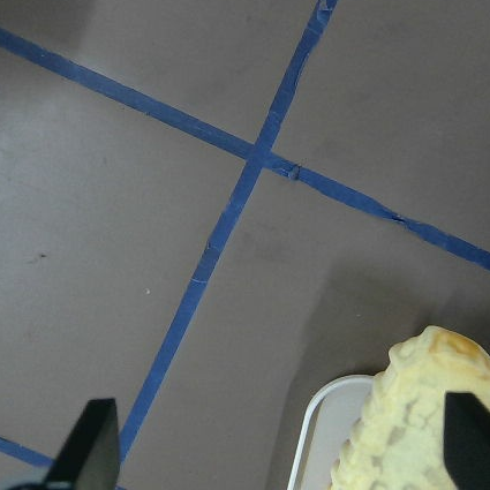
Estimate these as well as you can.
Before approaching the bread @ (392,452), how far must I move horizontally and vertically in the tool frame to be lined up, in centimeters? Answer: 7.1 centimeters right / 8.5 centimeters down
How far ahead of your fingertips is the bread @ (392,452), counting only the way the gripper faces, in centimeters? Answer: 12.0 centimeters
